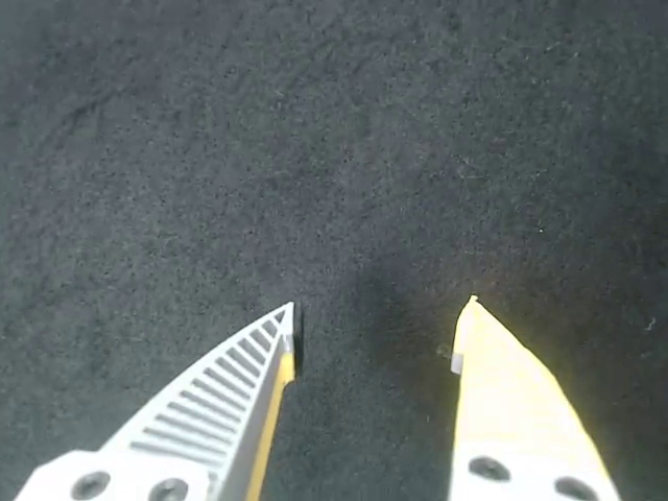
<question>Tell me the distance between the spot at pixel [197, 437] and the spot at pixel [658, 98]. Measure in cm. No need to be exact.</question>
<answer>17 centimetres</answer>
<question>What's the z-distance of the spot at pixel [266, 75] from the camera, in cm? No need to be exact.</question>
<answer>16 centimetres</answer>
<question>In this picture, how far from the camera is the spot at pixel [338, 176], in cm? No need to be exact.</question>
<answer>16 centimetres</answer>
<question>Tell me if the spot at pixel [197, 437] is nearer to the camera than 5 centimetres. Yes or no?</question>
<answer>No</answer>
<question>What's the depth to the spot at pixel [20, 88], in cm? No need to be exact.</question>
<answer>16 centimetres</answer>
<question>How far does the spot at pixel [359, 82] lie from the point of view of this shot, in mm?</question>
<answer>158 millimetres</answer>
